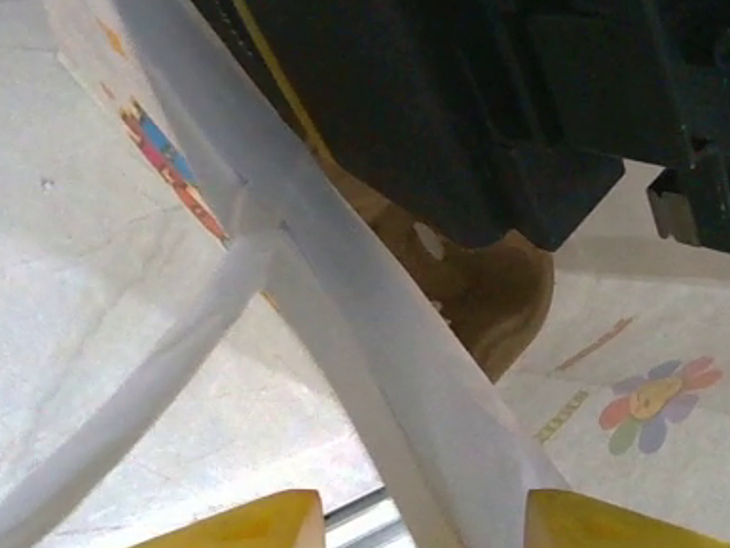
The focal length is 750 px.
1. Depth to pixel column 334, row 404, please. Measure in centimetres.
34.2 centimetres
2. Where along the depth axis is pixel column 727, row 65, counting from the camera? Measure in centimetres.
8.2 centimetres
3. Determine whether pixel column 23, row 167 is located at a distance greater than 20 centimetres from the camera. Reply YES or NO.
YES
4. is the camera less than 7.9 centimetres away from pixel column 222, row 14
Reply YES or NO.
NO
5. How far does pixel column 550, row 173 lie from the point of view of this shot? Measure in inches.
4.1 inches
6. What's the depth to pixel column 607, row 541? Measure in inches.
2.9 inches
